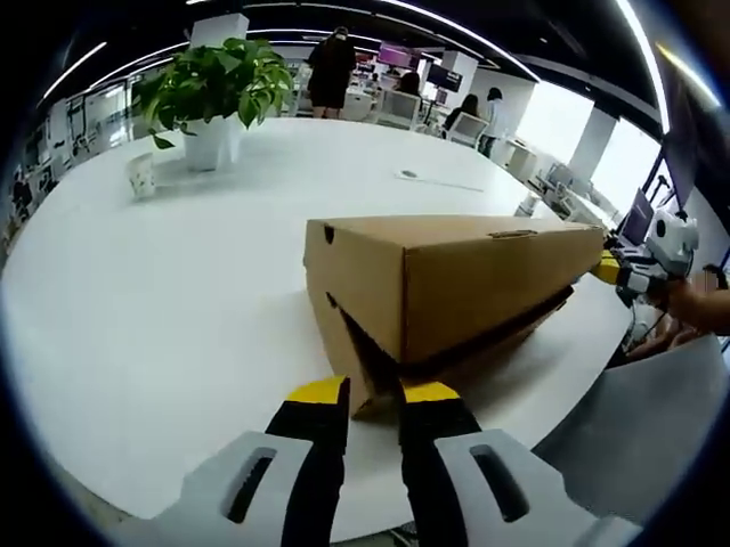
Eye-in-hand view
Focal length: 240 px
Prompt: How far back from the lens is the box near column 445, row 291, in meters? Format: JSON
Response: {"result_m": 0.085}

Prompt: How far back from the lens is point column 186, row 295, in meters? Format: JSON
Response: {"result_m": 0.216}

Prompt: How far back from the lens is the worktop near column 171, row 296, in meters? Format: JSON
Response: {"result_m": 0.208}

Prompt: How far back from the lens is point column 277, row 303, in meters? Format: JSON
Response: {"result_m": 0.244}

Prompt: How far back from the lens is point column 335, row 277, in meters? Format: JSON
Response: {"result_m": 0.143}

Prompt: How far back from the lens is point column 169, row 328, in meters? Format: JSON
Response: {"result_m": 0.183}

